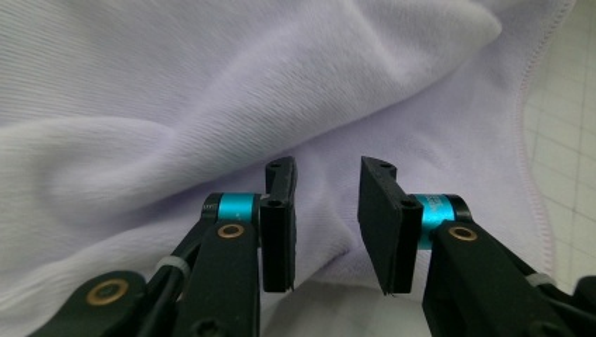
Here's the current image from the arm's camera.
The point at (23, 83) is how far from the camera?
13.9 centimetres
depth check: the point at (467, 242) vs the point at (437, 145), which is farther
the point at (437, 145)
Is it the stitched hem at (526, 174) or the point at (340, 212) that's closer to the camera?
the point at (340, 212)
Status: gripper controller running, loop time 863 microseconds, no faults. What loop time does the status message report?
863 microseconds
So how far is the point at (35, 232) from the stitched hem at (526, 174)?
21.4 centimetres
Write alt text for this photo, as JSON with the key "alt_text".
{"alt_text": "Open black gripper jaws in front of a crumpled pale cloth on a light surface"}
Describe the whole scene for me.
A black two-fingered gripper with shiny blue bands reaches in from the bottom of the view, its jaws open. In front of it lies a pale lavender-white cloth, loosely folded and wrinkled, with a stitched edge. A light surface marked with a grid shows on the right.
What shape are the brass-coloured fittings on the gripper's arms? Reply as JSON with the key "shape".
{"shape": "ring"}
